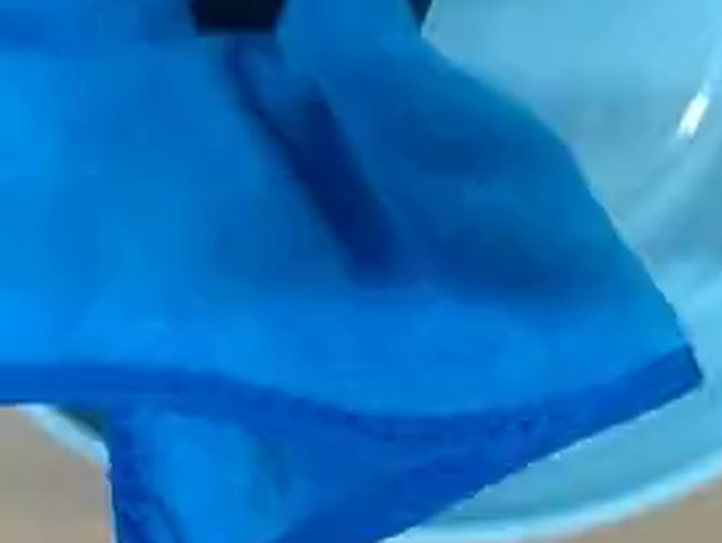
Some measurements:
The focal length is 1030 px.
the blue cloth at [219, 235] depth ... 0.128 m.
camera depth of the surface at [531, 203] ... 0.127 m.
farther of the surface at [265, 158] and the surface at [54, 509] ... The surface at [54, 509].
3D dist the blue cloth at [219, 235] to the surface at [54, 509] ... 0.083 m.
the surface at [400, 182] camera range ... 0.126 m.
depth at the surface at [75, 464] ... 0.183 m.
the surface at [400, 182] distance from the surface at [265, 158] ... 0.018 m.
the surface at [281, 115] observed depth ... 0.132 m.
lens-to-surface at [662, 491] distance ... 0.164 m.
